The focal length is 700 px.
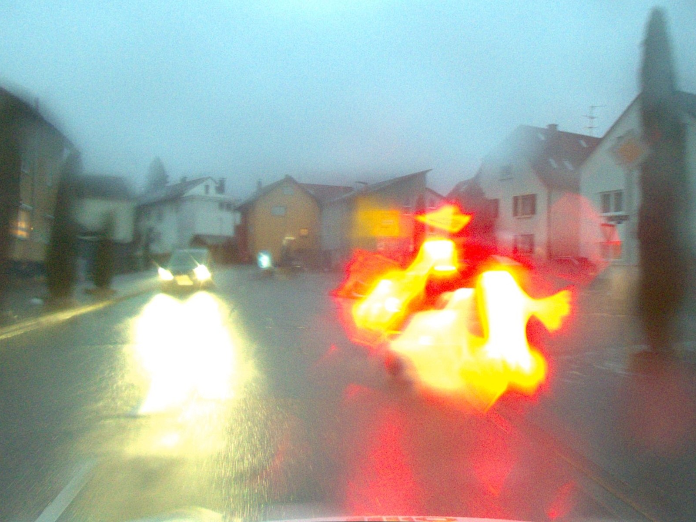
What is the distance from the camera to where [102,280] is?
24.8 metres

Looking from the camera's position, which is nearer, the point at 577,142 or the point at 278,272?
the point at 577,142

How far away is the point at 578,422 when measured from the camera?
6399mm

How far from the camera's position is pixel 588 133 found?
921 centimetres

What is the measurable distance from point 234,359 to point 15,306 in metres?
7.11

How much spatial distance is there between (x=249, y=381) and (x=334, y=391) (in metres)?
1.31

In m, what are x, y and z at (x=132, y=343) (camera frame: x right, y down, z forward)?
(-3.72, 1.37, 12.26)

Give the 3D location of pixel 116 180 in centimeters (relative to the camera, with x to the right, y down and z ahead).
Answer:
(-1837, -608, 5624)

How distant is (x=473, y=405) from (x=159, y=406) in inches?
128

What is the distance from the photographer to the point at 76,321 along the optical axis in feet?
65.4

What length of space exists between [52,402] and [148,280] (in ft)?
62.7

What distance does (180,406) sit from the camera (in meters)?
7.24

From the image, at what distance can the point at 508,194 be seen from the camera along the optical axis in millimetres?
50034

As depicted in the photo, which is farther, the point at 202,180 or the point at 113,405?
the point at 202,180

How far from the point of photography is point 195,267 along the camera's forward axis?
1030 inches

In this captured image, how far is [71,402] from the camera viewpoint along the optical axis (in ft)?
24.7

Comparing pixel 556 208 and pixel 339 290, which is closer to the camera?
pixel 339 290

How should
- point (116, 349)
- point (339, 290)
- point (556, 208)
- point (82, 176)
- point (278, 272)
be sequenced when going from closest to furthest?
point (116, 349)
point (82, 176)
point (339, 290)
point (278, 272)
point (556, 208)

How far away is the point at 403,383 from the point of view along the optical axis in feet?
27.2

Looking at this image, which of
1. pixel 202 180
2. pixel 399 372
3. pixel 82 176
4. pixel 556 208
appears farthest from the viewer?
pixel 202 180

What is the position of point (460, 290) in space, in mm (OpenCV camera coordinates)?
(1327, 335, 8288)

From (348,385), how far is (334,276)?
78.0 feet

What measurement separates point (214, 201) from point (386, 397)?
70.4 metres
